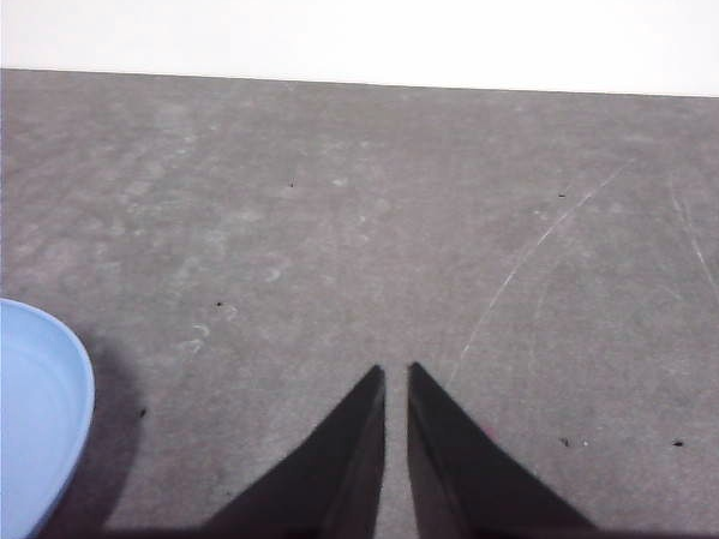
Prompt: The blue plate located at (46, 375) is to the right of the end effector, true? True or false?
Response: False.

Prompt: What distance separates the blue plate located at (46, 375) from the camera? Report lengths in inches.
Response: 10.2 inches.

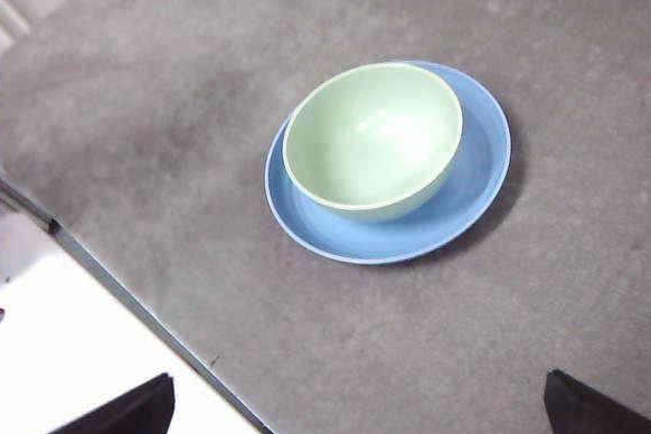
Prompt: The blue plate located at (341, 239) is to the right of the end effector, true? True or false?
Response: False.

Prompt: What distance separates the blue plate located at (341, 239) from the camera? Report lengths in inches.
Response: 15.7 inches.

